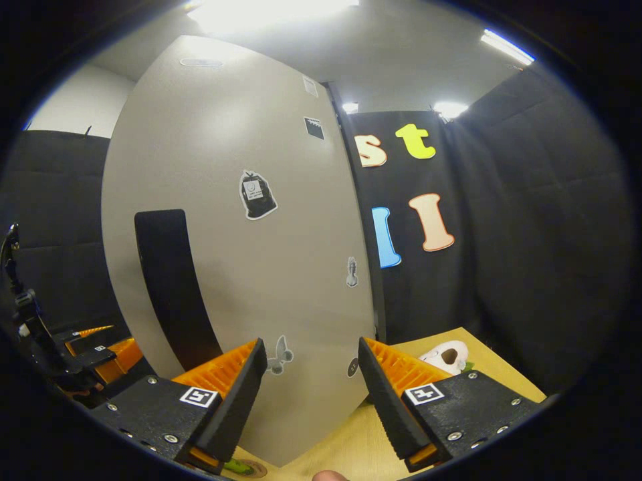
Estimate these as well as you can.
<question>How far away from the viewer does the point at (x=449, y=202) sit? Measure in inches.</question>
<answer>34.2</answer>
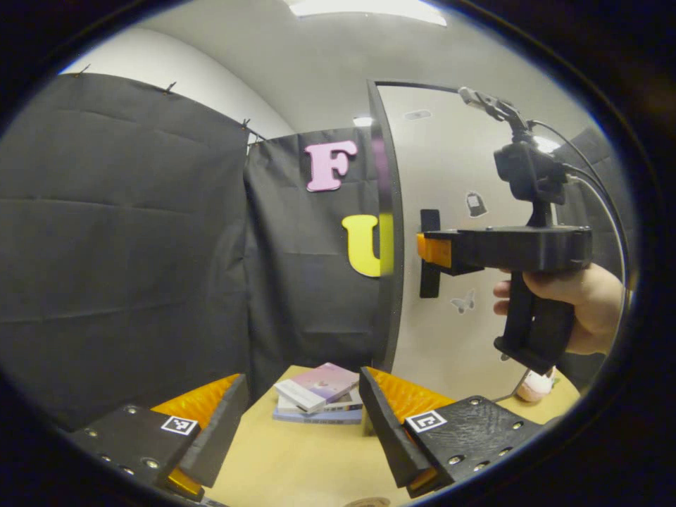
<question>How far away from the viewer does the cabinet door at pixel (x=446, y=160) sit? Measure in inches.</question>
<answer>14.1</answer>
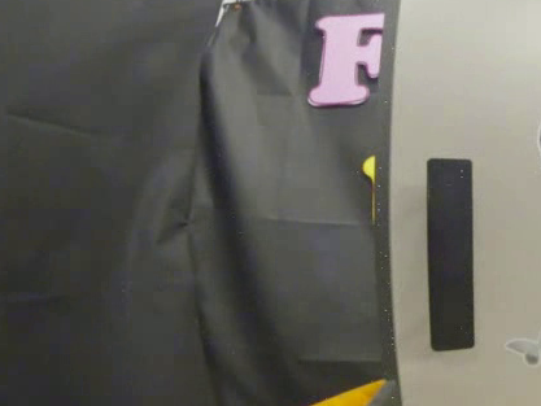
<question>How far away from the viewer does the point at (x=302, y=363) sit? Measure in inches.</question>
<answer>35.0</answer>
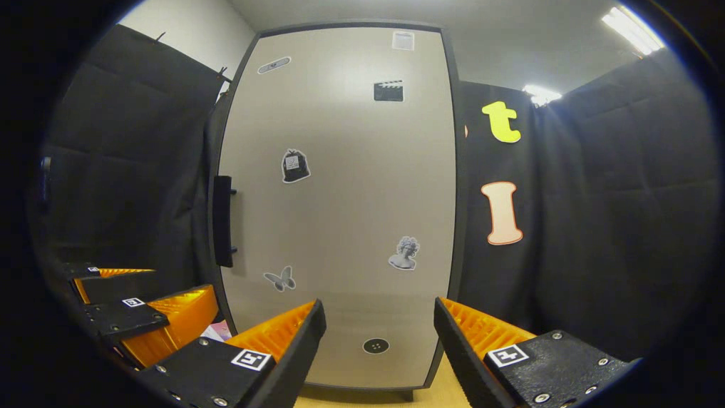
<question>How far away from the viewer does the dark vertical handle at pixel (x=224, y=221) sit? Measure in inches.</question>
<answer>10.8</answer>
